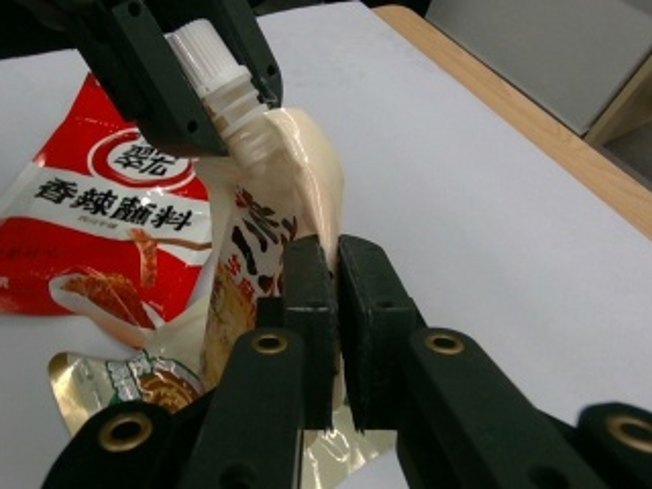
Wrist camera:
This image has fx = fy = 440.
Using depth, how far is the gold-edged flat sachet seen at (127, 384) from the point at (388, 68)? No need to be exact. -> around 0.40m
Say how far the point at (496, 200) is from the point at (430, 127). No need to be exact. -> around 0.10m
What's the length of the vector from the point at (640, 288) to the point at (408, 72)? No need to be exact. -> around 0.29m
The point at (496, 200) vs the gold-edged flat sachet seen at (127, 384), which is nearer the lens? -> the gold-edged flat sachet seen at (127, 384)
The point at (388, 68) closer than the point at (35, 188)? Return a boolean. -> false
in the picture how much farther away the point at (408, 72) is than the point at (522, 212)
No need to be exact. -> around 0.10m
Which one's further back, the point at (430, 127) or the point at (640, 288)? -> the point at (430, 127)
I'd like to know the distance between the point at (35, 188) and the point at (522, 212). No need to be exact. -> around 0.37m
